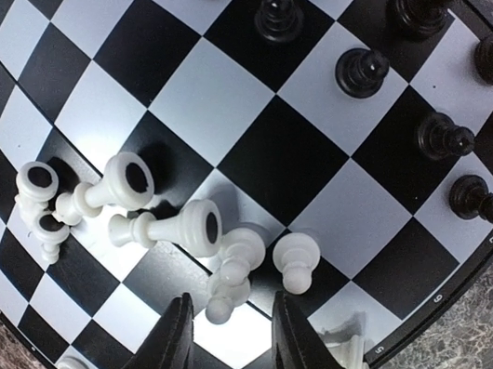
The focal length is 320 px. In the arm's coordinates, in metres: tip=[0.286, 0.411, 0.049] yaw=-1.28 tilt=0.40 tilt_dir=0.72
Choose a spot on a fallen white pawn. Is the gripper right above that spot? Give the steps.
Fallen white pawn: at (232, 296)
Where the gripper would land: (232, 310)
Error right in the image ~ 0.000 m
Error up in the image ~ 0.005 m
Image right, in the arm's axes = (cos(yaw), sin(yaw)) = (cos(-1.28), sin(-1.28)) = (0.287, -0.958)
Image up, in the arm's axes = (-sin(yaw), cos(yaw)) = (0.958, 0.287)
Move = error right * image right + error up * image up = 0.000 * (0.287, -0.958) + 0.005 * (0.958, 0.287) = (0.005, 0.001) m
New position = tip + move = (0.286, 0.411) + (0.005, 0.001) = (0.291, 0.412) m
Length of the move = sqrt(0.005**2 + 0.001**2) = 0.005 m
Lined up (within 0.02 m)? 0.005 < 0.02, so yes
